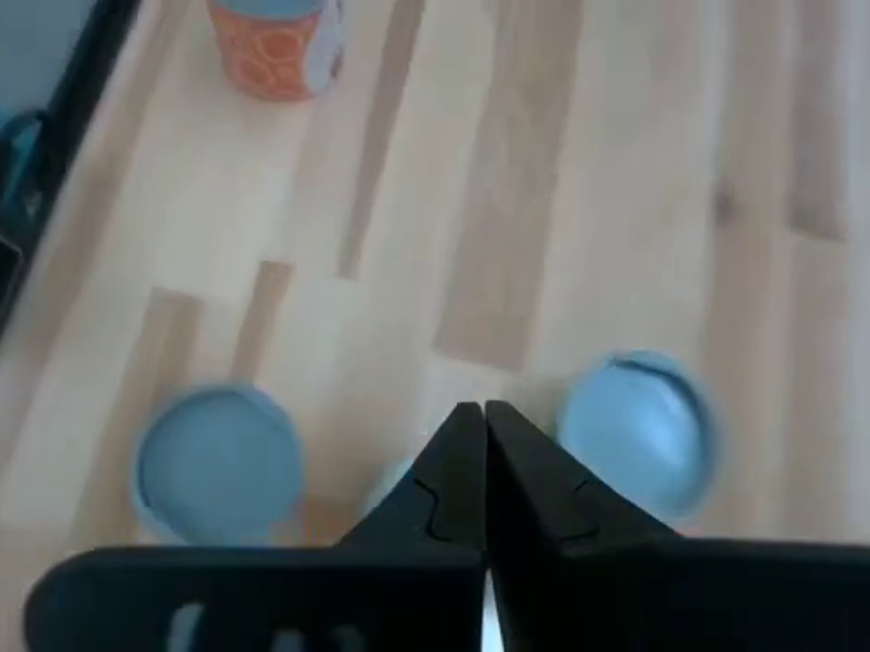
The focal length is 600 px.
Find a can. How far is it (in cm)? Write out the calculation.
Position in the image: (278, 35)
Opposite edges: (222, 50), (341, 50)
Span in the image = 341 − 222 = 119 px
Real span ≈ 5.7 cm
Depth = focal length × real span ÷ span in the image = 600 × 5.7 ÷ 119 = 28.7 cm
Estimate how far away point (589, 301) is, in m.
0.298
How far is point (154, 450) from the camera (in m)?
0.224
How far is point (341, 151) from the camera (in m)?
0.298
